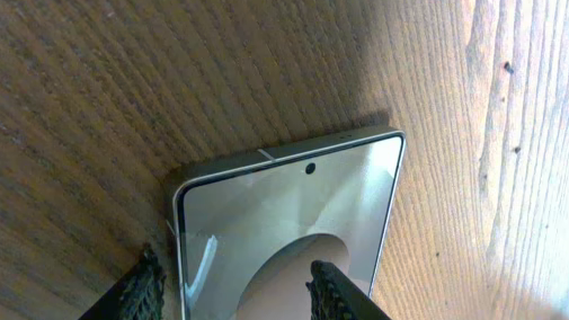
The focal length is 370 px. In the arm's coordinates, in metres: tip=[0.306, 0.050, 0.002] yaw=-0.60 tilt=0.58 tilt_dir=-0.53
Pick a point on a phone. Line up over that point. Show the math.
Phone: at (269, 198)
Going straight down, the gripper lands at: (230, 268)
Offset right in the picture ≈ 0.011 m
Offset up in the picture ≈ 0.019 m
Picture right, in the arm's axes = (cos(yaw), sin(yaw)) = (cos(-0.60), sin(-0.60)) = (0.825, -0.565)
Picture up, in the arm's axes = (-sin(yaw), cos(yaw)) = (0.565, 0.825)
Move = offset right · picture right + offset up · picture up = 0.011 · (0.825, -0.565) + 0.019 · (0.565, 0.825) = (0.020, 0.009) m
Goal = tip + move = (0.306, 0.050) + (0.020, 0.009) = (0.326, 0.059) m
Length of the move = √(0.020² + 0.009²) = 0.022 m
Lined up before moving (within 0.02 m)? 0.022 ≥ 0.02, so no
